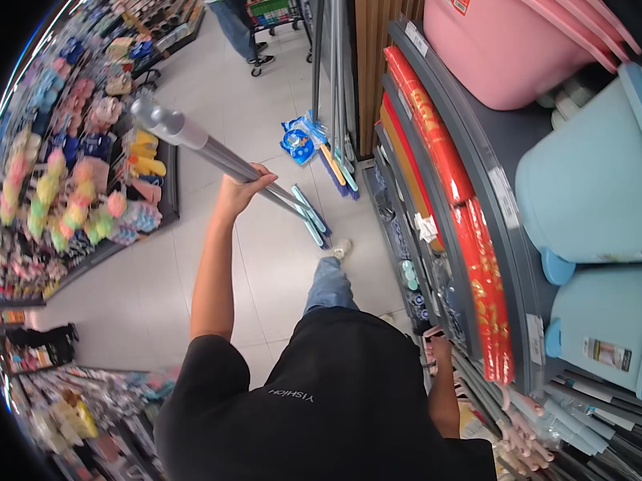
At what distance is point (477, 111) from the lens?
1.124ft

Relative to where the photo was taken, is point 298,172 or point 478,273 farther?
point 298,172

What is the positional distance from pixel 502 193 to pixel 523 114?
0.223 meters

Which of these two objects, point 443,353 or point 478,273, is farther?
point 443,353

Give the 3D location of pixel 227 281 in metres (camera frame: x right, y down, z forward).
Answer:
(-0.180, 0.077, 0.445)

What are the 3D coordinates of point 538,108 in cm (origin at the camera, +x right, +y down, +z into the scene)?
(45.5, -29.4, 31.2)

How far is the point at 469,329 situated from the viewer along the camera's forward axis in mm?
510

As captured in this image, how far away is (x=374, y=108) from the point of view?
0.964m

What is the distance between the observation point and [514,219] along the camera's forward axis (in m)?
0.293

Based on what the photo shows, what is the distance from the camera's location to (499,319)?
40.8cm

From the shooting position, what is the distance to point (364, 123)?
1087 mm

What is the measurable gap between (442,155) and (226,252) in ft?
1.574

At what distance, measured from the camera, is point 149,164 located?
159.5cm

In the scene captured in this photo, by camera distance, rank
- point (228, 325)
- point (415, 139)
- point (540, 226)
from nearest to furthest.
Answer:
point (540, 226)
point (228, 325)
point (415, 139)

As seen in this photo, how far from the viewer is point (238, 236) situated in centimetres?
167.0

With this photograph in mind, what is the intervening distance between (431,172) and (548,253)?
362 millimetres

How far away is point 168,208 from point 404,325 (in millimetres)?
1842

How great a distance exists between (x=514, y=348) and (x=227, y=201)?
1.971 ft

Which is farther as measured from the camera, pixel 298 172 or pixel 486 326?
pixel 298 172

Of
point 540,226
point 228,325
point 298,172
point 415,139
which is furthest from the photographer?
point 298,172

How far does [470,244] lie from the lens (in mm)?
468

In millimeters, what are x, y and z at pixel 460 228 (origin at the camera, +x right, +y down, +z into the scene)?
(314, -28, 492)

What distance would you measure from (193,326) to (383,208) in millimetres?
1109
